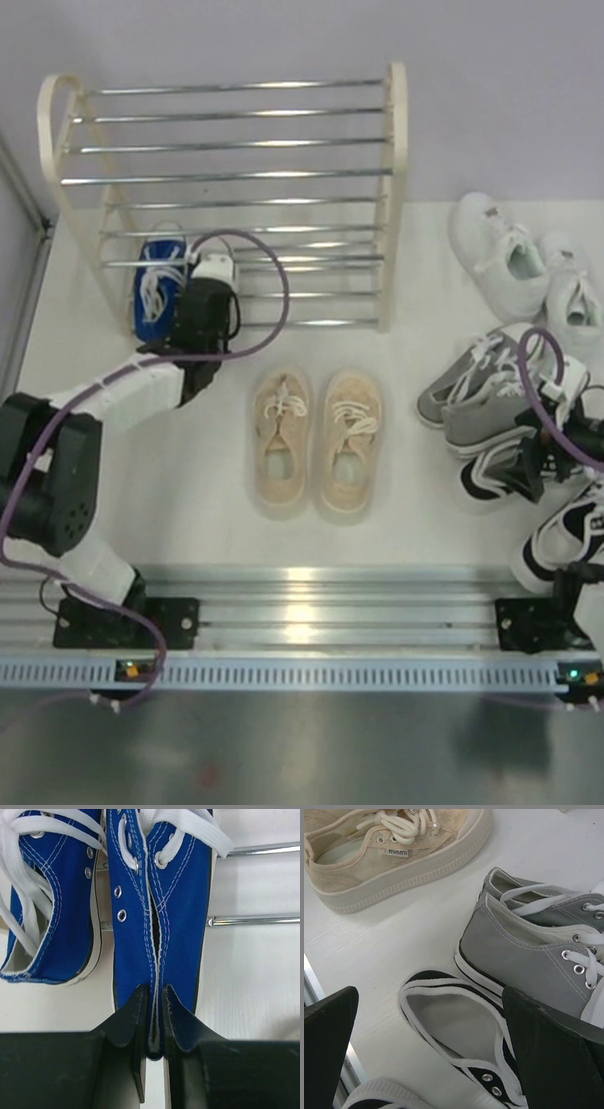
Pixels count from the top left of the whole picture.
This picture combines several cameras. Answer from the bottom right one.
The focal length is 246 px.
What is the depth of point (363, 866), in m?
0.268
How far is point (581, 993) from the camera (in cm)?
20.6
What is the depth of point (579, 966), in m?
0.207
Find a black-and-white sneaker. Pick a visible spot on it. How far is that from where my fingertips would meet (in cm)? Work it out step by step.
Where the fingertips would meet: pixel (428, 994), depth ≈ 14.9 cm
Black-and-white sneaker: pixel (447, 1028), depth ≈ 27.6 cm
Forward = object depth - fingertip depth = 27.6 - 14.9 = 12.7 cm
Right of the fingertips ≈ 1.8 cm
Down from the fingertips ≈ 5.6 cm
Straight-line distance = √(forward² + right² + down²) = √(12.7² + 1.8² + 5.6²) = 14.0 cm
